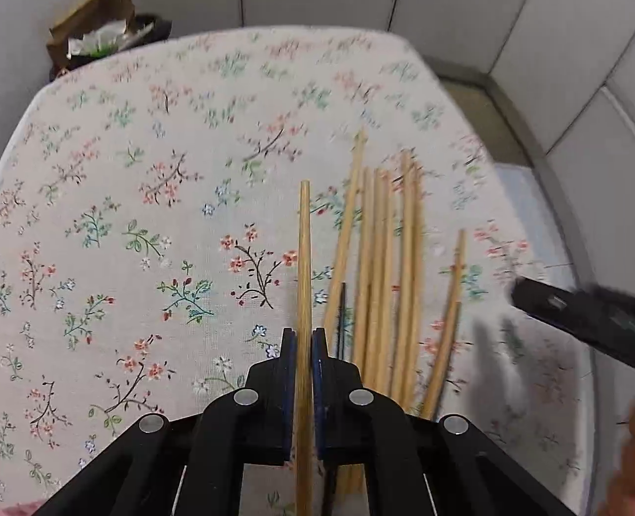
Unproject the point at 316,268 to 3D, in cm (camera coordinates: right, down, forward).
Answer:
(0.0, 0.7, 20.7)

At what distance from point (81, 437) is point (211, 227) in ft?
0.620

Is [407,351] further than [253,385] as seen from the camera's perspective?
Yes

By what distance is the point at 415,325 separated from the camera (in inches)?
7.62

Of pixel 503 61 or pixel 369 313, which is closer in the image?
pixel 369 313

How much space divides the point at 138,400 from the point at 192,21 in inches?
33.82

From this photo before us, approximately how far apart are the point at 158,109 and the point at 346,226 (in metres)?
0.225

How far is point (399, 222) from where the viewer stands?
22.9 centimetres

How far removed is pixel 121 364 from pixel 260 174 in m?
0.176

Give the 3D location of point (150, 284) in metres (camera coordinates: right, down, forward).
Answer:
(-0.116, 0.018, 0.189)

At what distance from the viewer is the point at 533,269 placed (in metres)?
0.224

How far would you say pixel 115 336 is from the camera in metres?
0.171

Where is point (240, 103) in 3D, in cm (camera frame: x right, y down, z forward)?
(-7.3, -15.0, 26.2)

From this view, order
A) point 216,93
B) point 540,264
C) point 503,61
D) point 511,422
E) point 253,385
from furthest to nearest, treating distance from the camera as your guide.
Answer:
point 503,61 → point 216,93 → point 540,264 → point 511,422 → point 253,385

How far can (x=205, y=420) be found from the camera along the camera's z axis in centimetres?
6.6

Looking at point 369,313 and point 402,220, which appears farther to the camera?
point 402,220

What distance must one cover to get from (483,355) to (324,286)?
12.9 centimetres

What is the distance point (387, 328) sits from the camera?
192mm

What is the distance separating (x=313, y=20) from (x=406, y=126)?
637 millimetres

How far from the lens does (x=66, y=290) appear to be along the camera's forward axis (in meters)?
0.176

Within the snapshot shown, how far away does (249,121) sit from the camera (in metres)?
0.253

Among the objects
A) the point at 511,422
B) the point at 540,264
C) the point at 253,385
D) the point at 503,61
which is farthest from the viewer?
the point at 503,61

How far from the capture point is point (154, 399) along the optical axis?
16.0 centimetres
